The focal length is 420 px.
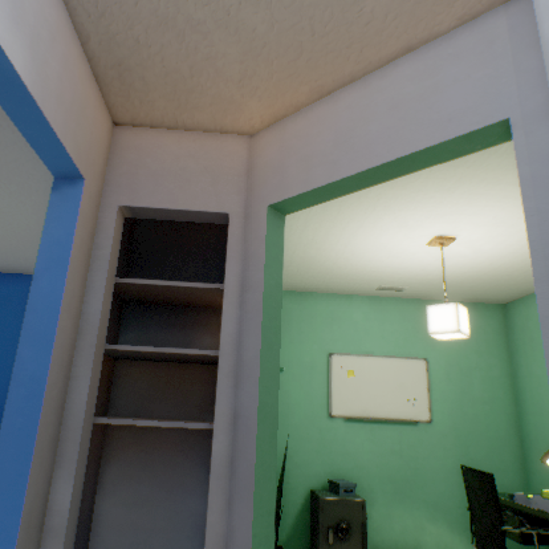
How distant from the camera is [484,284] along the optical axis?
4.01 meters

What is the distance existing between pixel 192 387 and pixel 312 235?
142 cm

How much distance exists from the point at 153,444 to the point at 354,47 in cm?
196

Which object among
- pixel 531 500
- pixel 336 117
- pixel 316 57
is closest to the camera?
pixel 316 57

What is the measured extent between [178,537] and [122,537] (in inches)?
10.3

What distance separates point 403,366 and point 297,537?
6.14 ft

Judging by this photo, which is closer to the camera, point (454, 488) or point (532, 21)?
point (532, 21)

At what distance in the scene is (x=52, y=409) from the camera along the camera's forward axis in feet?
4.72

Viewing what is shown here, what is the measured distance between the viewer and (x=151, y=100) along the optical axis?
5.84 feet

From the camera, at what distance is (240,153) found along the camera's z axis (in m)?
1.96

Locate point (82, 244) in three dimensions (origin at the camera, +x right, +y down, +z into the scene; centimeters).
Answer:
(-76, -12, 164)

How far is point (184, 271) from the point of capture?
2379 millimetres

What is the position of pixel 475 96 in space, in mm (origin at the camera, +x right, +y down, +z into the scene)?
(605, -540, 1332)

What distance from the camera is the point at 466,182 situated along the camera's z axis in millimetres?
2339

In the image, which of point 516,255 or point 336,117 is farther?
point 516,255

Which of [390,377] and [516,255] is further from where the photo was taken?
[390,377]

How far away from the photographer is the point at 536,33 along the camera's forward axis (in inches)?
49.8

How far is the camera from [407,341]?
441 cm

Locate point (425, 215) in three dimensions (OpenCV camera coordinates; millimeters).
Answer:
(935, -366, 2722)

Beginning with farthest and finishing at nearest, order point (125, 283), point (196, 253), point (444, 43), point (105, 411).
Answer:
point (196, 253) → point (105, 411) → point (125, 283) → point (444, 43)

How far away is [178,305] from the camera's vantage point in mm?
2286

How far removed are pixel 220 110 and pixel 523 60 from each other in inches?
43.6

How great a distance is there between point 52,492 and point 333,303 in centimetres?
334
